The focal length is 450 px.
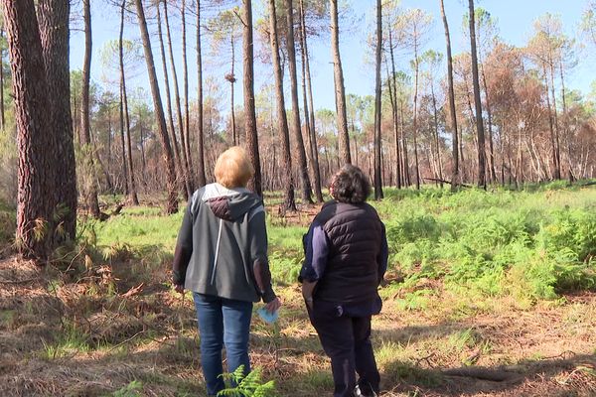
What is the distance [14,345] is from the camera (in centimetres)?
354

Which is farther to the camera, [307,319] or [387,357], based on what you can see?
[307,319]

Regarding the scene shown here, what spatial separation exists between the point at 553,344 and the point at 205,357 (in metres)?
2.85

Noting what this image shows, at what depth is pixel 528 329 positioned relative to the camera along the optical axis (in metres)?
4.14

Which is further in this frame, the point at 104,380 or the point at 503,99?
the point at 503,99

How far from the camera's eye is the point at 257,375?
204cm

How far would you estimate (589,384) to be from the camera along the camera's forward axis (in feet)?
9.41

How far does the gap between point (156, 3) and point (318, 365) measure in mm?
18988

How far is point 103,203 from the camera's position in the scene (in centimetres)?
1297

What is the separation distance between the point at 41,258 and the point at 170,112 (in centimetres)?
1565

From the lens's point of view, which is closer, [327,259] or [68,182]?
[327,259]

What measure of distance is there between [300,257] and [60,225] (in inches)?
129

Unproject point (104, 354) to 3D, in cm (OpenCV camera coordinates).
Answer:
(-150, 122, 351)

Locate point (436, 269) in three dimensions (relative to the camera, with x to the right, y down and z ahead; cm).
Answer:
(181, 93, 589)

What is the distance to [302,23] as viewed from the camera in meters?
20.0

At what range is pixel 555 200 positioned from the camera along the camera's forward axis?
37.0 feet

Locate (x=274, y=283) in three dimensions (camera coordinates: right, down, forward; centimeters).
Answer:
(-31, 114, 606)

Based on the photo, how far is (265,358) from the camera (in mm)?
3510

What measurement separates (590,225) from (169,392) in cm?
554

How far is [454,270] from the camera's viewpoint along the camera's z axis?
5598 millimetres

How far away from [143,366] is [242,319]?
1041 millimetres

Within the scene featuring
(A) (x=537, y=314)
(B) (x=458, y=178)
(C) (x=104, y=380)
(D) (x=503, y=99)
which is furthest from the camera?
(D) (x=503, y=99)

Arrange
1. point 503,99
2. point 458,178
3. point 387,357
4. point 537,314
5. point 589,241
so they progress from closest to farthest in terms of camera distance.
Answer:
point 387,357 → point 537,314 → point 589,241 → point 458,178 → point 503,99
